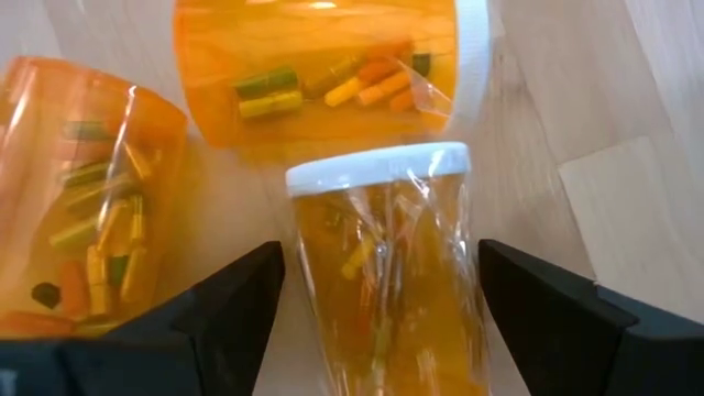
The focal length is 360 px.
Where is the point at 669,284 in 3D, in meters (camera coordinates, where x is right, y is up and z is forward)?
(0.108, -0.029, 0.120)

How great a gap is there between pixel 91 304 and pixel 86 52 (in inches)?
2.95

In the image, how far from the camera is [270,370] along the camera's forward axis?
106mm

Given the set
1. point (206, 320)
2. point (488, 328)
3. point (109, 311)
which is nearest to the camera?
point (206, 320)

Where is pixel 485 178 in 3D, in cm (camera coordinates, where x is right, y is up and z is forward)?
(4.4, 0.7, 11.6)

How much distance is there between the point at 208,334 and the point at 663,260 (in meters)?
0.144

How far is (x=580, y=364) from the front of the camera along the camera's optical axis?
6.7cm

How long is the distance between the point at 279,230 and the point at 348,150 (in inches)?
1.28

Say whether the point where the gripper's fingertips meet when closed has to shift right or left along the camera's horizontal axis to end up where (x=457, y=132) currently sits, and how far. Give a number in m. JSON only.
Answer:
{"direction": "right", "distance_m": 0.024}

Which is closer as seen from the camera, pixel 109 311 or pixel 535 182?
pixel 109 311

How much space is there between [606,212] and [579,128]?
0.030 m

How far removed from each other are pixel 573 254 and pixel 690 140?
0.060 m

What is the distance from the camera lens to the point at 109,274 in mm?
91

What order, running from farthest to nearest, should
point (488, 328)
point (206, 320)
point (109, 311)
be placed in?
point (488, 328) > point (109, 311) > point (206, 320)

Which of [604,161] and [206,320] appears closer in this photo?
[206,320]

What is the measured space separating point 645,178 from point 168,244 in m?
0.157

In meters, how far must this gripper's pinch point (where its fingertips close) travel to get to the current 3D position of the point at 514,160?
0.054

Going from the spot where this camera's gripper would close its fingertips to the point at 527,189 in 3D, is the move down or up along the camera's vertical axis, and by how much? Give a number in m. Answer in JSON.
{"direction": "up", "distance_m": 0.022}

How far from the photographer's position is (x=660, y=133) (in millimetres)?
123

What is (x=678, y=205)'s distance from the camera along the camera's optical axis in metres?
0.122

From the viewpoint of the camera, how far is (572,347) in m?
0.068

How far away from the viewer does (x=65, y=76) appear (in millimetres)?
82

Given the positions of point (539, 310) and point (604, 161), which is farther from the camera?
point (604, 161)

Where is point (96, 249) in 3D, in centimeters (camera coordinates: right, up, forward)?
(-6.6, -1.3, 9.1)

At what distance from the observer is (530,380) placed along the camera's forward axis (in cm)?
8.3

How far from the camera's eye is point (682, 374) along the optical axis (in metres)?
0.048

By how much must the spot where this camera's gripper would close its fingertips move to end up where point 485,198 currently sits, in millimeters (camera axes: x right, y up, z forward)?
(33, 19, 7)
